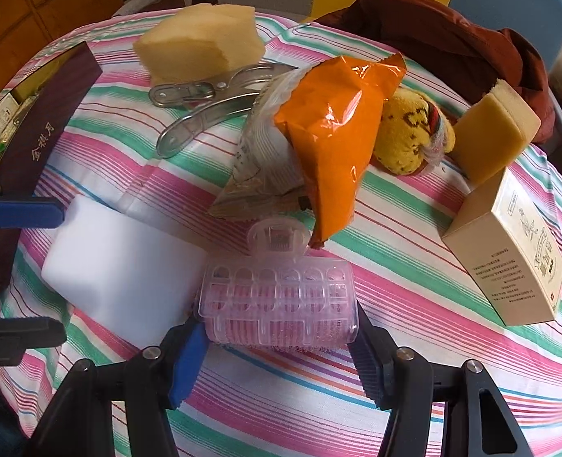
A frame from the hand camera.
The depth of the spot at pixel (444, 65) is 18.6 centimeters.
Of the pair the spot at pixel (71, 215) and the spot at pixel (127, 137), the one farther out is the spot at pixel (127, 137).
Between the spot at pixel (173, 419) and the spot at pixel (465, 334), the one that comes first in depth is the spot at pixel (173, 419).
From where the picture was taken, the spot at pixel (193, 423) is about 9.9 centimeters away.
By my estimate, the spot at pixel (342, 396) is 10.9 centimeters from the camera.
